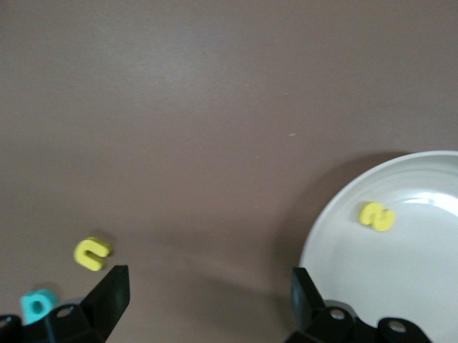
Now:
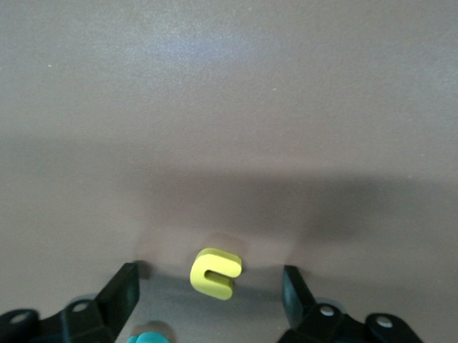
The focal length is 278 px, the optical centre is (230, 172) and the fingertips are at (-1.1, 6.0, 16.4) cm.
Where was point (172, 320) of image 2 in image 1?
[60, 281]
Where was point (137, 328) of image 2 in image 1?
[35, 285]
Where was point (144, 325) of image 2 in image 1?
[41, 284]
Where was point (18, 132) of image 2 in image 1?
out of view
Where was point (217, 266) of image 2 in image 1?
[93, 249]
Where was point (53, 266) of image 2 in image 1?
out of view
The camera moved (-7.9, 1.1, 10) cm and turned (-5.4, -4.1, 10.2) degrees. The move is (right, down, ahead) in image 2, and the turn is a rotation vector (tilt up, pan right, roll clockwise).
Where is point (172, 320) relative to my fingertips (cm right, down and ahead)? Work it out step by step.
In image 1: (60, 281)
Lens distortion: small
With the camera's turn undone = (60, 281) rotated by (5.4, 4.1, -10.2) degrees = (109, 273)
Parallax in x = 109 - 172 = -63 px
Pixels from centre = 109 - 230 = -121 px
Depth = (focal length · move right - pixels from centre · move ahead) / parallax = (278 · (-7.9) - (-121) · 10) / (-63) = (-2196.2 - (-1210)) / (-63) = -986.2 / (-63) = 15.7 cm
Right of the camera ≈ -3.4 cm
Down from the camera ≈ 8.5 cm
From the fingertips = (right, down, depth) - fingertips = (-3.4, 8.5, 15.7) - (-1.1, 6.0, 16.4) = (-2.3, 2.5, -0.7) cm
Between the fingers? no
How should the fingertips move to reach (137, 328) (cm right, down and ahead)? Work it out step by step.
In image 1: (35, 285)
Lens distortion: small
With the camera's turn undone = (35, 285) rotated by (5.4, 4.1, -10.2) degrees = (88, 280)
Parallax in x = 88 - 137 = -49 px
Pixels from centre = 88 - 230 = -142 px
Depth = (focal length · move right - pixels from centre · move ahead) / parallax = (278 · (-7.9) - (-142) · 10) / (-49) = (-2196.2 - (-1420)) / (-49) = -776.2 / (-49) = 15.8 cm
Right of the camera = (x - centre x) · depth / focal length = (137 - 230) · 15.8 / 278 = -5.3 cm
Down from the camera = (y - centre y) · depth / focal length = (328 - 172) · 15.8 / 278 = 8.9 cm
From the fingertips = (right, down, depth) - fingertips = (-5.3, 8.9, 15.8) - (-1.1, 6.0, 16.4) = (-4.2, 2.9, -0.6) cm
Between the fingers? no
